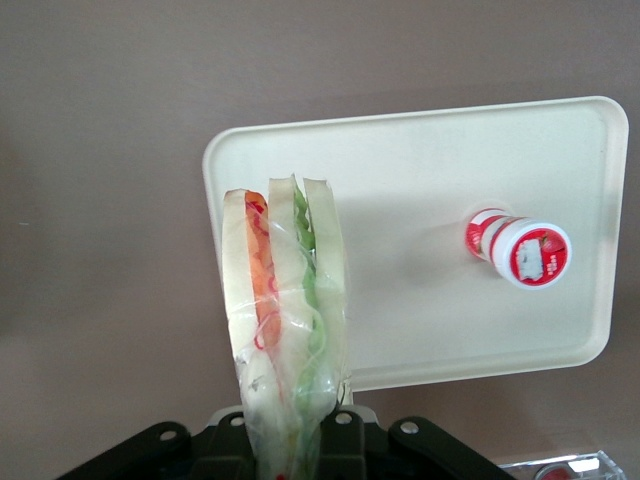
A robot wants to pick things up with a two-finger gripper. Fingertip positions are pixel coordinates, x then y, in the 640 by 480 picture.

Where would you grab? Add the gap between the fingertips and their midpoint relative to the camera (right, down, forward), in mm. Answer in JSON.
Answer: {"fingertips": [[495, 286], [539, 206]], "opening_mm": 76, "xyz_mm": [165, 2, 329]}

